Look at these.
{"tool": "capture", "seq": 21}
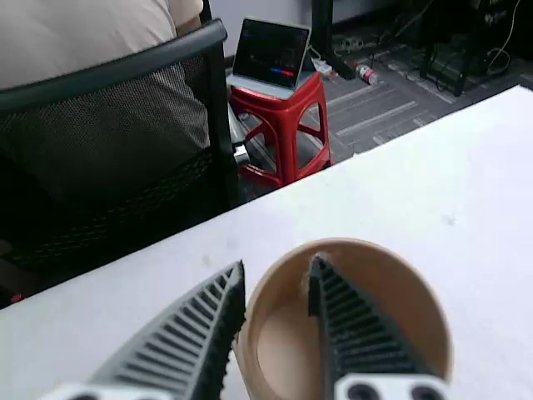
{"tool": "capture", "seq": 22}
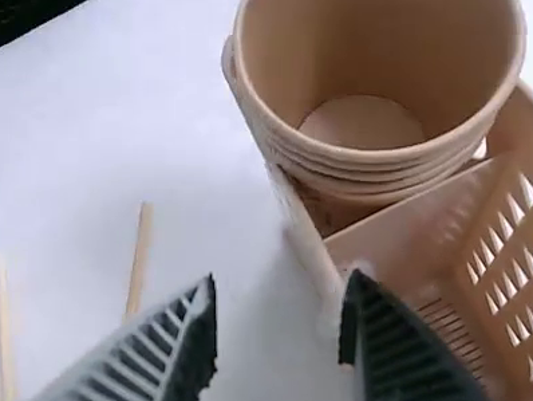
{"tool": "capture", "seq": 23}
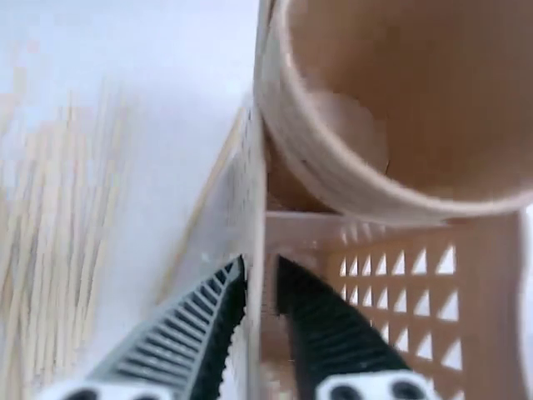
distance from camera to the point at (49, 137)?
about 296 mm
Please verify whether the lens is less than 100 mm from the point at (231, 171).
no
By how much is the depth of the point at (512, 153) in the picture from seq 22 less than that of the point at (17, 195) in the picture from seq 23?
73 mm
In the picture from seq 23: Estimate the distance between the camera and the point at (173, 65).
about 302 mm
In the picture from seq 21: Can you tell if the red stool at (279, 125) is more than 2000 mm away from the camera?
no
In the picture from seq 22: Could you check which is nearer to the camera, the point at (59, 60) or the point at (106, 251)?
the point at (106, 251)
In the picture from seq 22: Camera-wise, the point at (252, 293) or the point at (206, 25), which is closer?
the point at (252, 293)
